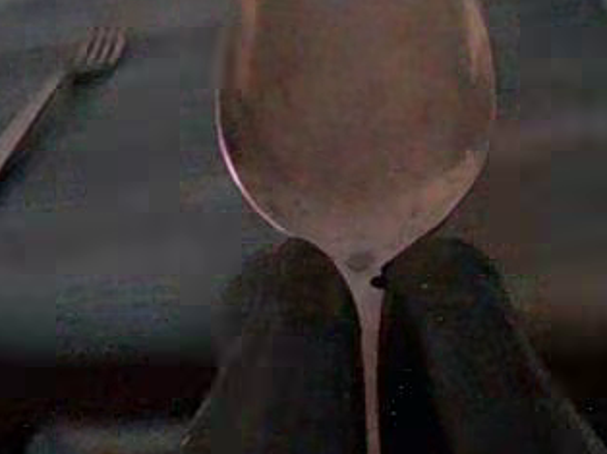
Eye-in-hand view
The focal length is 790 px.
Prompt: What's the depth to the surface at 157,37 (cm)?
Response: 38 centimeters

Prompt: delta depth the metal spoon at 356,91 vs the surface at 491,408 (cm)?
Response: 5 centimeters

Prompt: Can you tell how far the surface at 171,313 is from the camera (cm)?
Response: 22 centimeters

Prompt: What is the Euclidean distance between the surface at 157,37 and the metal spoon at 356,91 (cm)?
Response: 29 centimeters

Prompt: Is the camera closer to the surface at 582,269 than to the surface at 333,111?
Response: No

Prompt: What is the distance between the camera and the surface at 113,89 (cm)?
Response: 34 centimeters

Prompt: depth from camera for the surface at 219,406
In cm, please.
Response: 7 centimeters

